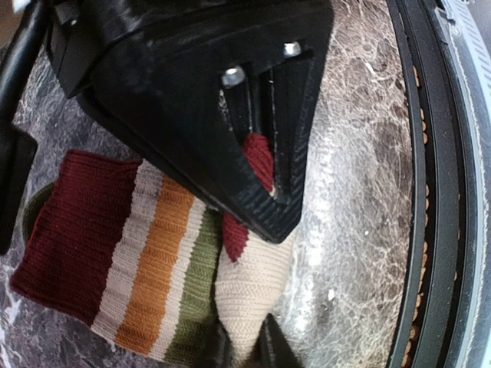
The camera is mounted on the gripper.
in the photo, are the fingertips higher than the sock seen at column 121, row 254 no
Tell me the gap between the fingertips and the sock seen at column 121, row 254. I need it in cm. about 5.6 cm
